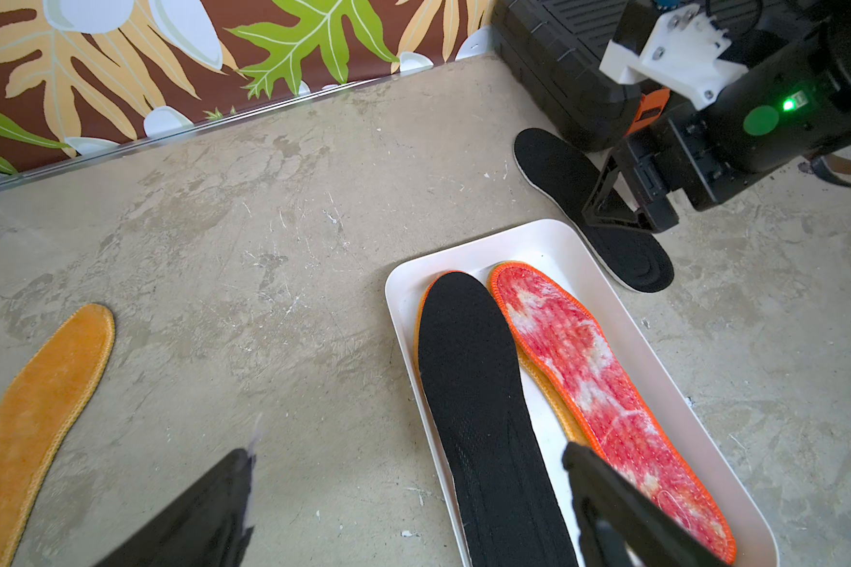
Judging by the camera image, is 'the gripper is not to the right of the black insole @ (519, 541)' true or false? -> True.
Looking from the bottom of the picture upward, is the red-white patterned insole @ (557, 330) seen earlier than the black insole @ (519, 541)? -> No.
